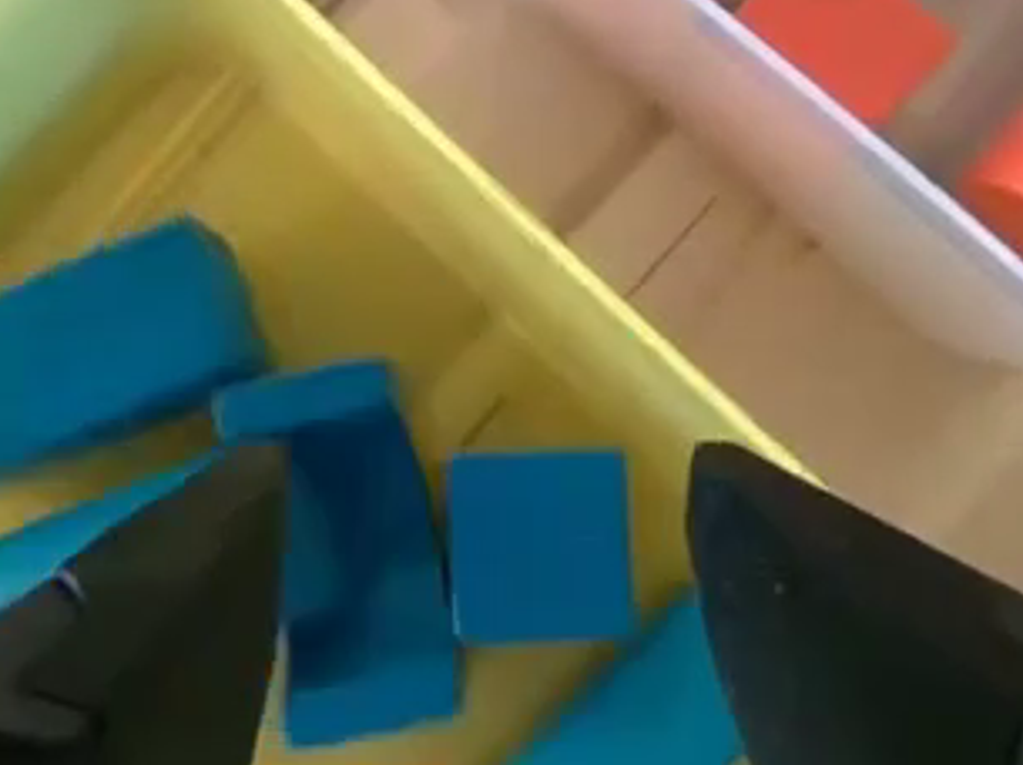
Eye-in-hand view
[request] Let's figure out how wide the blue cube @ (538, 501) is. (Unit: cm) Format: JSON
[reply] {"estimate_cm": 2.8}
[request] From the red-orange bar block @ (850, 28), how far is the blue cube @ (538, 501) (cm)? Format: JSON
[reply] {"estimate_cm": 9.4}
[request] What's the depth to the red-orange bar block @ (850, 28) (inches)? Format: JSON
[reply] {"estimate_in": 7.1}
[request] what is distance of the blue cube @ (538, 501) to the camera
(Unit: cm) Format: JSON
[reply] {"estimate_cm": 17.7}
